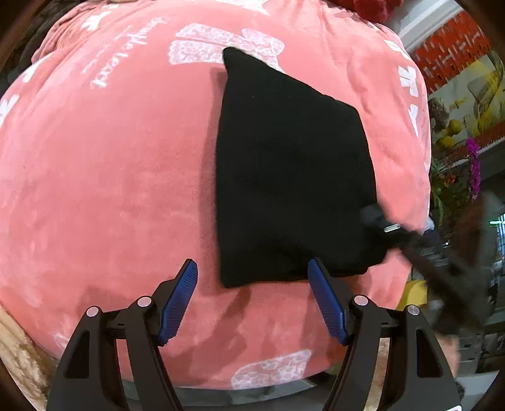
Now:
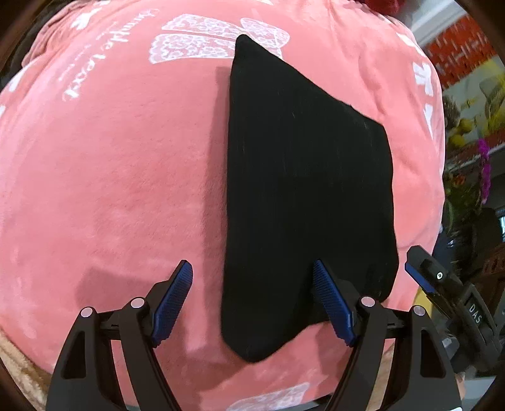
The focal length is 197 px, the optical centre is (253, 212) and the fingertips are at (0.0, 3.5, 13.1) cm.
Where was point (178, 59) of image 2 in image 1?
[192, 62]
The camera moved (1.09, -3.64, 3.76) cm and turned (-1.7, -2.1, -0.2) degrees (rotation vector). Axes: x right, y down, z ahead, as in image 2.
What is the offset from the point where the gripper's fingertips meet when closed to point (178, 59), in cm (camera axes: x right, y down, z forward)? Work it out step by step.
Same point in image 1: (192, 62)
Lens distortion: too large to triangulate
Estimated depth ≈ 15.8 cm
Right of the camera ≈ -8.4 cm
Down from the camera ≈ -17.1 cm
From the fingertips = (right, down, depth) - fingertips = (-8.4, -17.1, 15.8) - (0.0, 3.5, 13.1) = (-8.4, -20.6, 2.7) cm
Is that point where the fingertips would close? no
